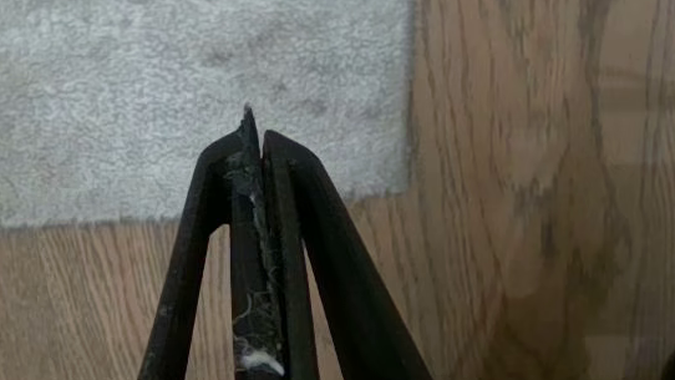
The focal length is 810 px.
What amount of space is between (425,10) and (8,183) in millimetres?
261

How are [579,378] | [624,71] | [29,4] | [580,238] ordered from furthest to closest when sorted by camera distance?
1. [579,378]
2. [580,238]
3. [624,71]
4. [29,4]

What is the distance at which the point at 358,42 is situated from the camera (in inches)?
17.69

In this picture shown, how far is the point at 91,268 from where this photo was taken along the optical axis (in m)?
0.49

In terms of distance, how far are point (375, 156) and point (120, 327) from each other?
0.20m

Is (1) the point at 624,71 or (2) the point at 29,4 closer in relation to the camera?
(2) the point at 29,4

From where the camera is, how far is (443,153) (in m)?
0.50

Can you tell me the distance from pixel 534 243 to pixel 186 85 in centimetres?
24.4

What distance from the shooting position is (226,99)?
0.45 meters

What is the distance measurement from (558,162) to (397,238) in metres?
0.10

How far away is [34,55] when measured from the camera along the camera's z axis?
42.6 centimetres

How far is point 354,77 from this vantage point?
1.495 ft

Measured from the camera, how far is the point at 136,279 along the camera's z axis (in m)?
0.50

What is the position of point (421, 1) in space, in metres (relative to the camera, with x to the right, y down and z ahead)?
(0.044, -0.104, 0.463)

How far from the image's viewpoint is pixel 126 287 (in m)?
0.51

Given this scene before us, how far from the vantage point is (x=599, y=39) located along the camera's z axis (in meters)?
0.49

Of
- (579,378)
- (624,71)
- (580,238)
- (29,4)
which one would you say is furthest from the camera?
(579,378)

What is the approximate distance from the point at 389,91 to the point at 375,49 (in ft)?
0.09

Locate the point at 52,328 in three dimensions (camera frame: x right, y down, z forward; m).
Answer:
(-0.189, 0.093, 0.508)

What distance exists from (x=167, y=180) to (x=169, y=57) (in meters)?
0.07

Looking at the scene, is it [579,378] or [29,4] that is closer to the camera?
[29,4]

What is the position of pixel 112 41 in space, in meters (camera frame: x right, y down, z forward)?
(-0.124, -0.081, 0.429)
